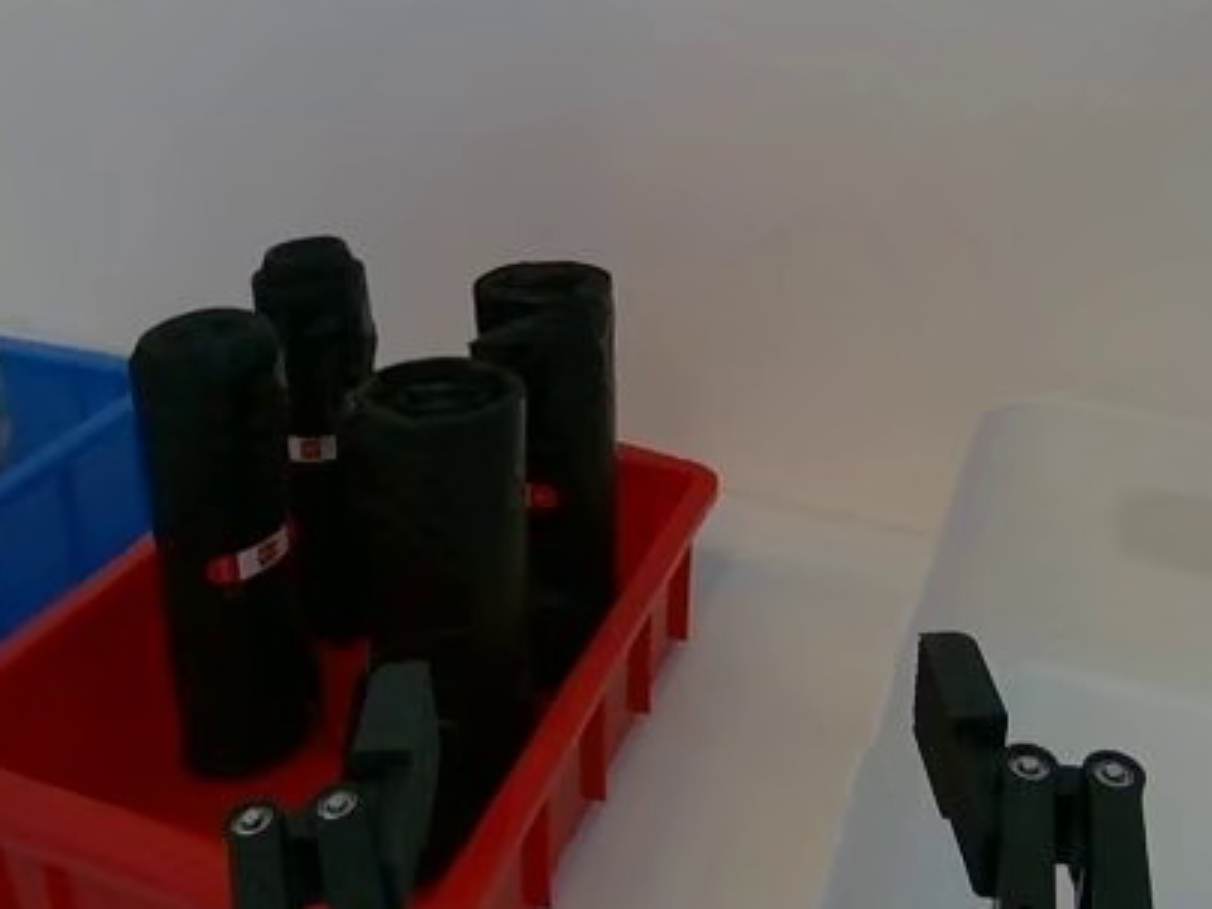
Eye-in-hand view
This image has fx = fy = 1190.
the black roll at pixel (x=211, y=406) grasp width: 3.8 centimeters
